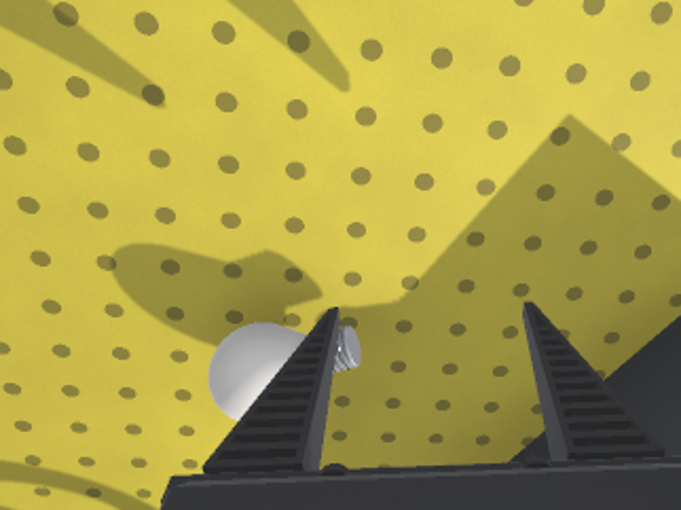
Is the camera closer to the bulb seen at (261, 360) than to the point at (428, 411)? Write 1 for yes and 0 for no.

1

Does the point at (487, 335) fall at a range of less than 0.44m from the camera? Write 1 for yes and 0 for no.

1

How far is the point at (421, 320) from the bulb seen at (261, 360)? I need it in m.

0.056m

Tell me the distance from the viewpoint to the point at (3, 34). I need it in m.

0.161m

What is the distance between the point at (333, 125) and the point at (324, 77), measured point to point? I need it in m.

0.014m

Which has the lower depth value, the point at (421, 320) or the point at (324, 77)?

The point at (324, 77)

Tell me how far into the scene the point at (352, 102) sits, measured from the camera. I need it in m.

0.163m

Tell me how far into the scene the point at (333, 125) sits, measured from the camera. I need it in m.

0.167m

